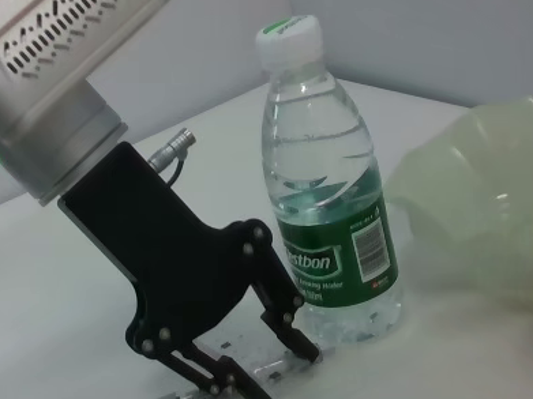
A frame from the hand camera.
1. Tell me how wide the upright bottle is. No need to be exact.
roughly 58mm
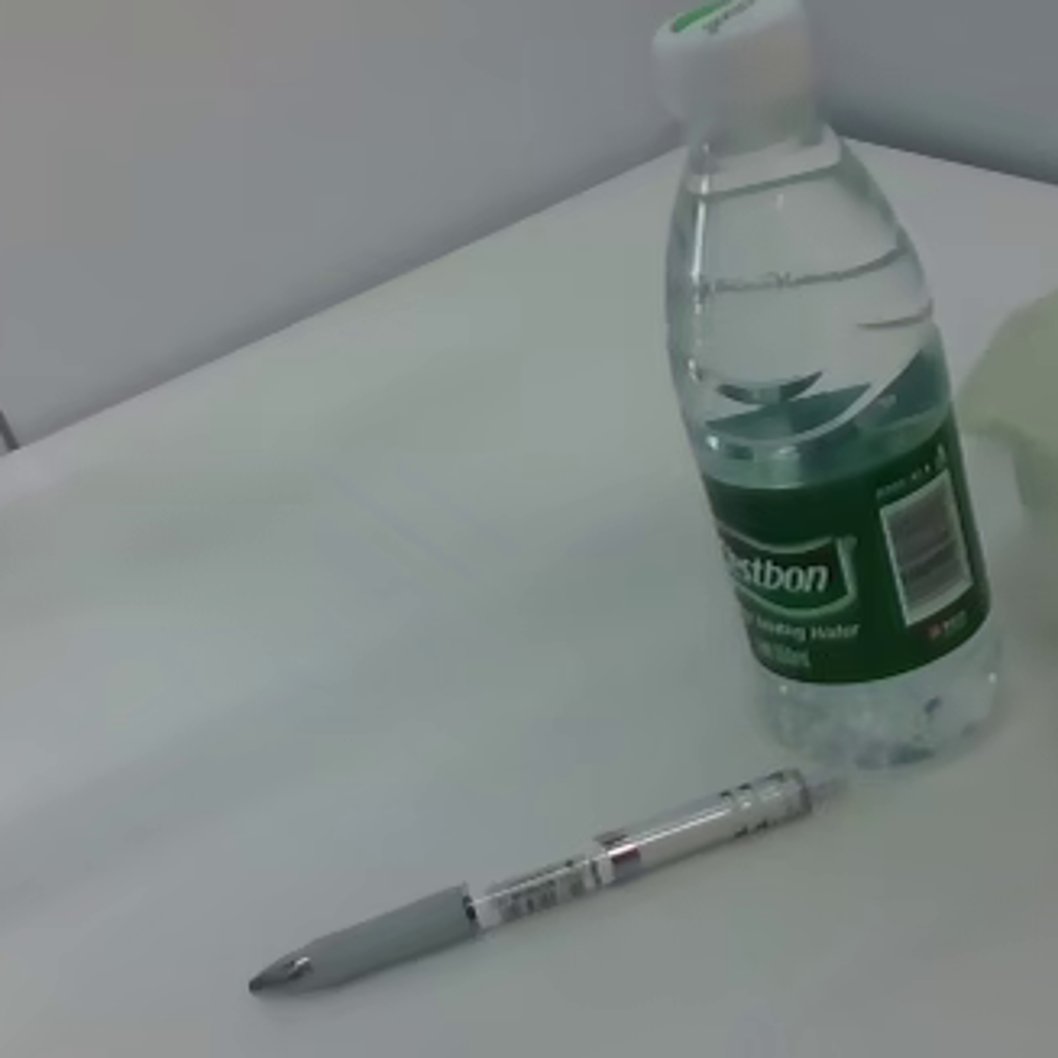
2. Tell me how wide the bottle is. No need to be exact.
roughly 59mm
